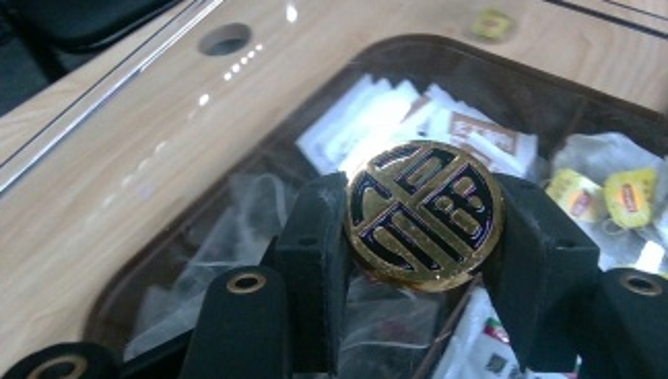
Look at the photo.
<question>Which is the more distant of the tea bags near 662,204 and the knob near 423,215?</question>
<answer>The tea bags is deeper.</answer>
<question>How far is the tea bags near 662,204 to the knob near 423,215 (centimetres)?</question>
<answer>The distance is about 17.9 centimetres.</answer>
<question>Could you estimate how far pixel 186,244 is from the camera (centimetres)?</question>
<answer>That's 21.6 centimetres.</answer>
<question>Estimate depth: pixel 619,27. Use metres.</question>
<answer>Pixel 619,27 sits about 0.350 metres away.</answer>
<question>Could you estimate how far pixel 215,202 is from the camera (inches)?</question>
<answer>I'd say 8.7 inches.</answer>
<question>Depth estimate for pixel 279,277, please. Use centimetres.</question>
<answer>Roughly 7.5 centimetres.</answer>
